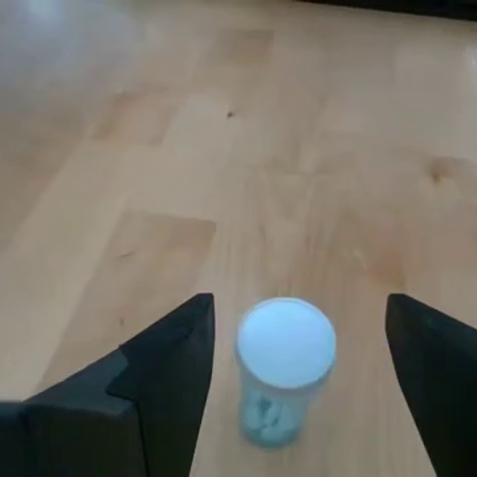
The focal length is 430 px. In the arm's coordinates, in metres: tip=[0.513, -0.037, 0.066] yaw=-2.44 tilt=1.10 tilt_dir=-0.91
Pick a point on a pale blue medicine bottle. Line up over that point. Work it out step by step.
Pale blue medicine bottle: pixel (285, 361)
Where the gripper would land: (297, 317)
Error right in the image ~ -0.003 m
Error up in the image ~ -0.012 m
Image right, in the arm's axes = (cos(yaw), sin(yaw)) = (cos(-2.44), sin(-2.44)) = (-0.764, -0.645)
Image up, in the arm's axes = (-sin(yaw), cos(yaw)) = (0.645, -0.764)
Move = error right * image right + error up * image up = -0.003 * (-0.764, -0.645) + (-0.012) * (0.645, -0.764) = (-0.005, 0.011) m
New position = tip + move = (0.513, -0.037) + (-0.005, 0.011) = (0.508, -0.026) m
Distance to move = sqrt((-0.005)**2 + 0.011**2) = 0.012 m
Lined up before moving (within 0.02 m)? 0.012 < 0.02, so yes
